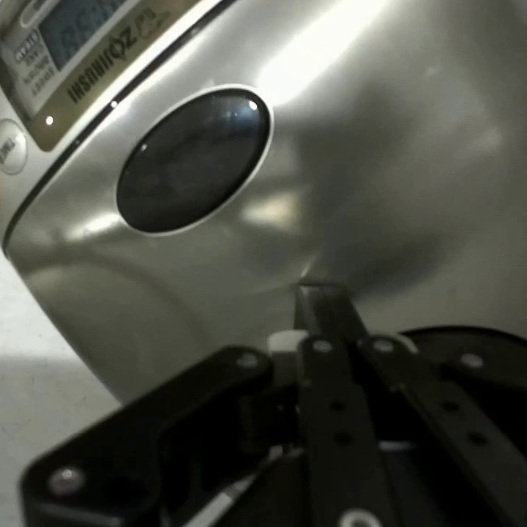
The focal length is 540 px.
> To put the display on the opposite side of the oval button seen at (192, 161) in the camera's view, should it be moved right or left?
right
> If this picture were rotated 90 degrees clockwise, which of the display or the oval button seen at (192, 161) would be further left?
the oval button
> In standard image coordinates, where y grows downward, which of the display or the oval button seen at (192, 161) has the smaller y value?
the display
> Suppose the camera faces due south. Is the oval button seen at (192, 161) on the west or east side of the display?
west
